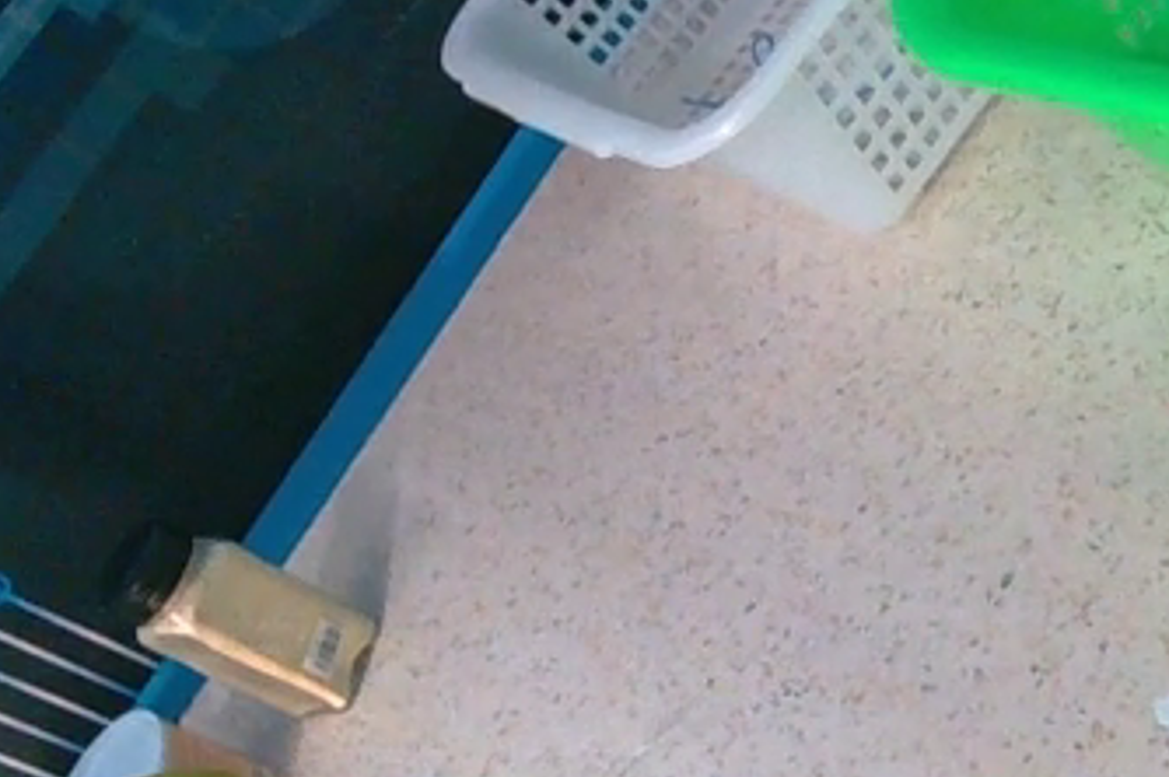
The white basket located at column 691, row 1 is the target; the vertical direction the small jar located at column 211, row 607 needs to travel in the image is up.
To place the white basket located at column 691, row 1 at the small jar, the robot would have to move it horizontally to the left in the image.
